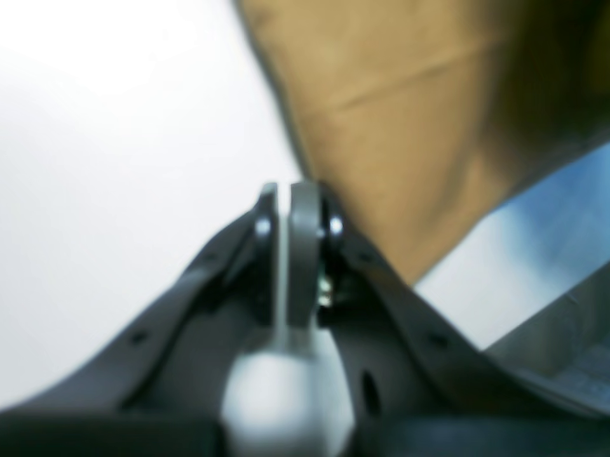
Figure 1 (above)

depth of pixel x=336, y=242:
9.4 cm
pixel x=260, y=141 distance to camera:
13.1 cm
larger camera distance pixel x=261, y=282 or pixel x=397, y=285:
pixel x=261, y=282
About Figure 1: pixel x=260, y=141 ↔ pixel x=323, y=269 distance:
5.8 cm
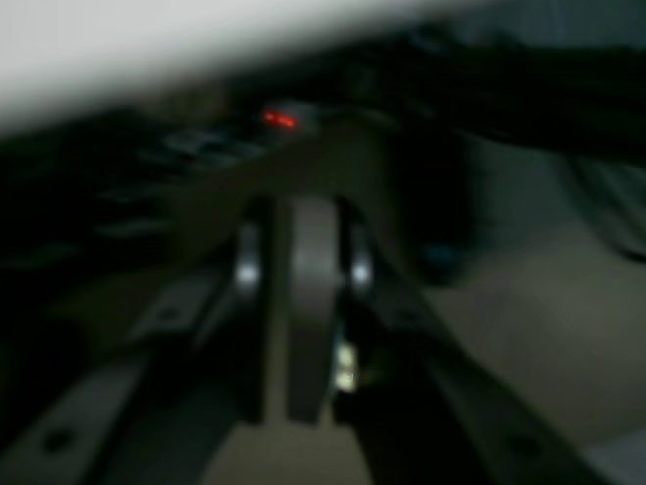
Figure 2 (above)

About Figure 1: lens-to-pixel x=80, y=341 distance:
10.6 cm
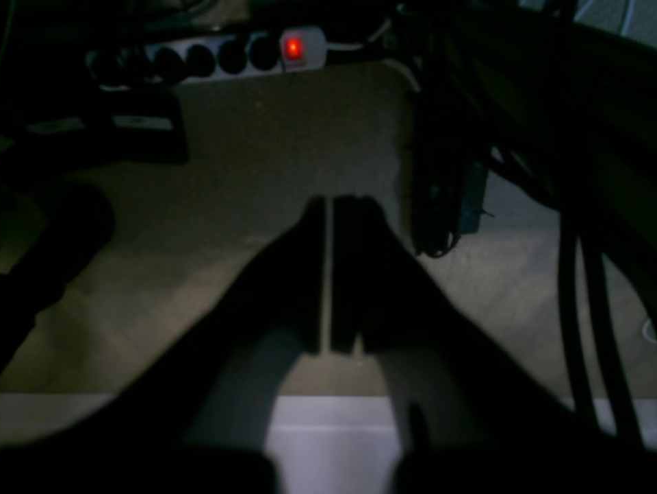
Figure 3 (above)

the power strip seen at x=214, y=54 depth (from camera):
47.3 cm
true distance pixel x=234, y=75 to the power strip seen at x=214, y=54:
3.4 cm
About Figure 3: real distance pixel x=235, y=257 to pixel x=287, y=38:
45.4 cm
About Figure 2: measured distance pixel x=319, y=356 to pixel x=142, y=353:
3.3 cm
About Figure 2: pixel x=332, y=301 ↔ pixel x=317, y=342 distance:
0.8 cm
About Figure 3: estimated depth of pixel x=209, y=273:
81.1 cm
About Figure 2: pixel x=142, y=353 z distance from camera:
7.5 cm
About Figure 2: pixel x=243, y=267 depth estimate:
9.4 cm
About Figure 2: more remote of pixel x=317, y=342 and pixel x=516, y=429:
pixel x=317, y=342
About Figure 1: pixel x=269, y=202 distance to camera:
10.0 cm
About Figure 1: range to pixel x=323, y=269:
10.0 cm
